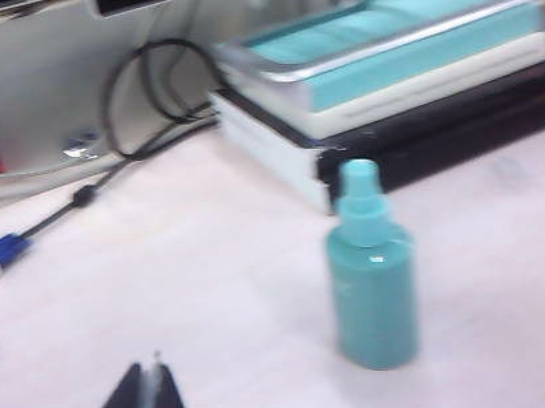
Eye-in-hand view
(1) To grasp the sprayer at (374, 283), what opening width is needed?
Solution: 43 mm.
(2) How far back from the lens is the sprayer at (374, 283)?
Solution: 309 mm.
